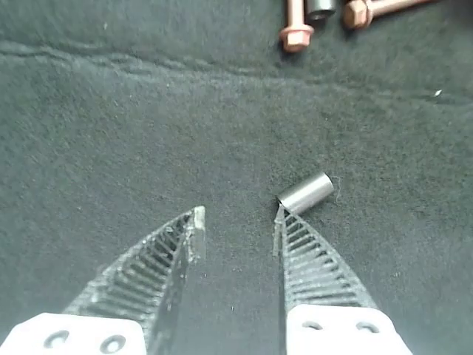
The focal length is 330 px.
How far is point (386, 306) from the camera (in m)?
0.235
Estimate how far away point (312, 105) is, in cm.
21.5
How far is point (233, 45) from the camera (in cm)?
20.8
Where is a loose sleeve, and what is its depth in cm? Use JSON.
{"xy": [304, 192], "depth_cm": 20.7}
